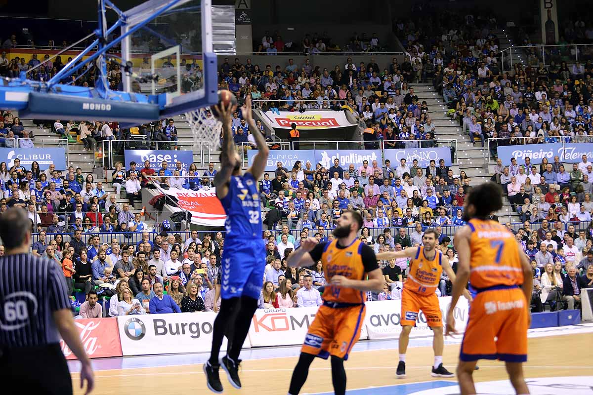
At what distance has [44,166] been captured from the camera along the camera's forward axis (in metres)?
20.4

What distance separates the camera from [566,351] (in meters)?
12.8

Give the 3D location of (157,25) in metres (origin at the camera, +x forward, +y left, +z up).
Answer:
(8.48, 1.63, 2.02)

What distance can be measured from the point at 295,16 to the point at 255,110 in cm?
1092

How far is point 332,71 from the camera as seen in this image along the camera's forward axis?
30500mm

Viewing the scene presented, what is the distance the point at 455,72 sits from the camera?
3100 centimetres

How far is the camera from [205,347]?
49.0 feet

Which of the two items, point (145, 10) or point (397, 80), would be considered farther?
point (397, 80)

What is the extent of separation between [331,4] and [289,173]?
16.4m

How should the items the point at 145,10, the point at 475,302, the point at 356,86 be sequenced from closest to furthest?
the point at 475,302
the point at 145,10
the point at 356,86

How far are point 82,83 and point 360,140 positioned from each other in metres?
19.1

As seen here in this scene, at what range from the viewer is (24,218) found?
487cm

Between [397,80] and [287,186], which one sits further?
[397,80]

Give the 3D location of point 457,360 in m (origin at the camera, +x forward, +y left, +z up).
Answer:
(12.21, -2.72, -2.76)

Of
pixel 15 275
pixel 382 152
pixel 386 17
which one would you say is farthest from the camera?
pixel 386 17

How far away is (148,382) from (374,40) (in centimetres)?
2565

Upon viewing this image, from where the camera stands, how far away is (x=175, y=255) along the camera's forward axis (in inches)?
668

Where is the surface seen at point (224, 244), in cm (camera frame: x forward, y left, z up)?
(719, 72, -46)

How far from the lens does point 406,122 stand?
27.5 meters

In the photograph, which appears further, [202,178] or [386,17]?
[386,17]

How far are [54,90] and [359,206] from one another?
14.6 metres

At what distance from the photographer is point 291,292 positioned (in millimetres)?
16375

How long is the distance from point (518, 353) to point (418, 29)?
3059 cm
